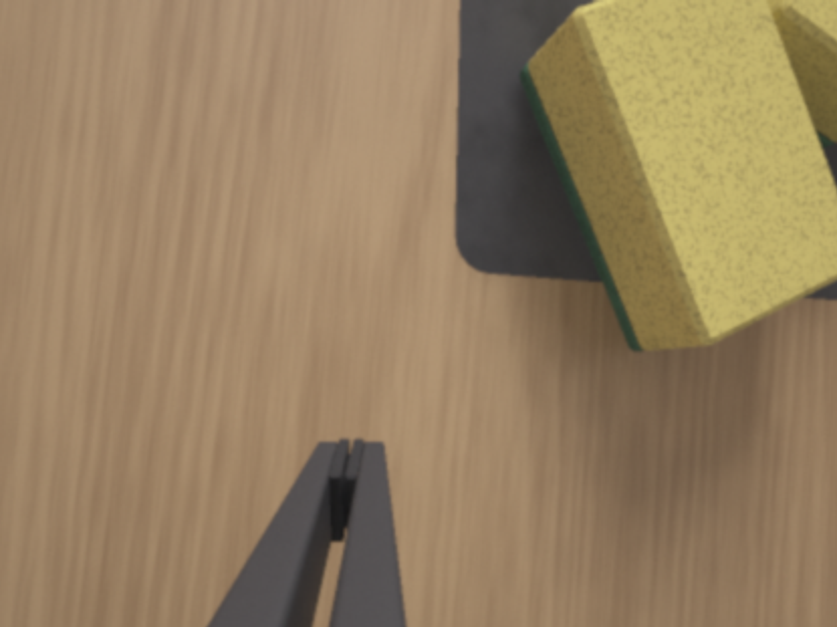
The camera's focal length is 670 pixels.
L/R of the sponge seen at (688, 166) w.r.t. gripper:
right
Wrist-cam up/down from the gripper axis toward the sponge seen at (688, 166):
up
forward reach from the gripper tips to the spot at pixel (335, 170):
2.9 in
